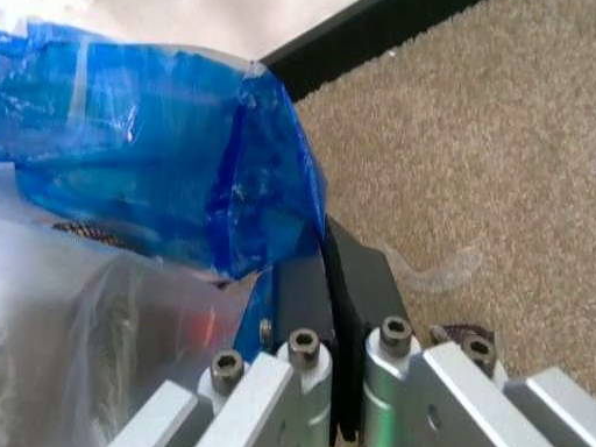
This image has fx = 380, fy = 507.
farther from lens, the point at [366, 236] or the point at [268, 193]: the point at [366, 236]
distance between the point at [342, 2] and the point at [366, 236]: 158 millimeters
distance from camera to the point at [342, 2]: 342 millimeters
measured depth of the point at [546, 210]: 270 millimeters
